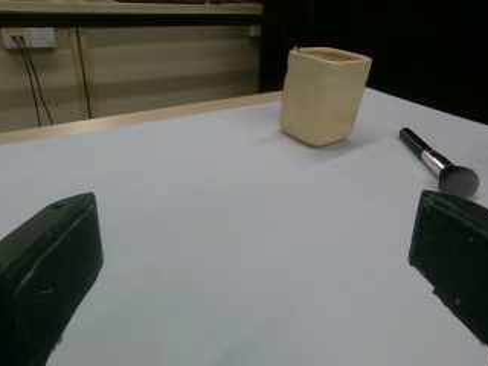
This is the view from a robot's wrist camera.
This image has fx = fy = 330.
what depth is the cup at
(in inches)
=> 15.4
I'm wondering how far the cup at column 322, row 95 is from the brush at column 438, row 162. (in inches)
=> 6.1
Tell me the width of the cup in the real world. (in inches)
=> 3.9
